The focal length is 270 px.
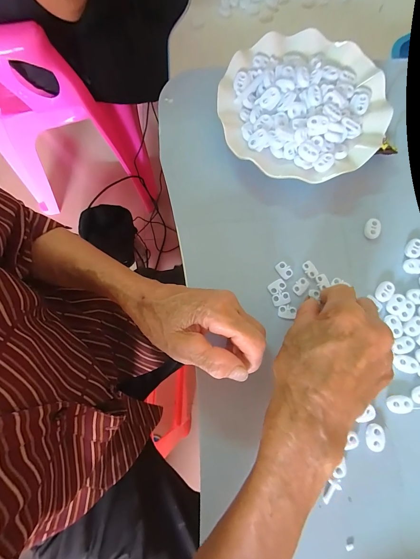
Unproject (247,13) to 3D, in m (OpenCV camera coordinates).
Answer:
(0.060, -0.429, 0.432)

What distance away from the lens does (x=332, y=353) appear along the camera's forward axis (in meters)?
0.178

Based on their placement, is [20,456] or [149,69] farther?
[149,69]

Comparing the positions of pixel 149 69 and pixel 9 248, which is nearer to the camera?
pixel 9 248

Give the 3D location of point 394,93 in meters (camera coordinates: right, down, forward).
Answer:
(0.218, -0.221, 0.317)

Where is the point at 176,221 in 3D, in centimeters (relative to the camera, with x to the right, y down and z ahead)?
(-3.6, -6.3, 29.1)

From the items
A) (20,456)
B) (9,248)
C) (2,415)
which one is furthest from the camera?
(9,248)

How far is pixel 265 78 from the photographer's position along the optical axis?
0.293 metres

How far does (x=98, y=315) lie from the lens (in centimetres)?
38.5

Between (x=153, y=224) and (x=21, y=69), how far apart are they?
55.5 cm

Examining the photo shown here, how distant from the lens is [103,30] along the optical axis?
535mm

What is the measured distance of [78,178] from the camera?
1.278m

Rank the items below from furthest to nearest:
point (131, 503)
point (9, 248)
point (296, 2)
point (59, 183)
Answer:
point (59, 183)
point (296, 2)
point (131, 503)
point (9, 248)

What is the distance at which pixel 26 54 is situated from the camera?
1.629 feet

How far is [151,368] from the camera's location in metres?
0.414

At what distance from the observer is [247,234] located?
29.5 centimetres

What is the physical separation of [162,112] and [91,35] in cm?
40.3

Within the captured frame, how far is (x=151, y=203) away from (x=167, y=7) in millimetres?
555

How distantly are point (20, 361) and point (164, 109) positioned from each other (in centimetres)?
30.4

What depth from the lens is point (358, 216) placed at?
0.286 m

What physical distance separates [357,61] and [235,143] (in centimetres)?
17.3

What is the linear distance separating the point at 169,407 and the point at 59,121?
82.4 cm

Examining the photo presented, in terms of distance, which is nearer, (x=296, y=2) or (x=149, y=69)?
(x=296, y=2)
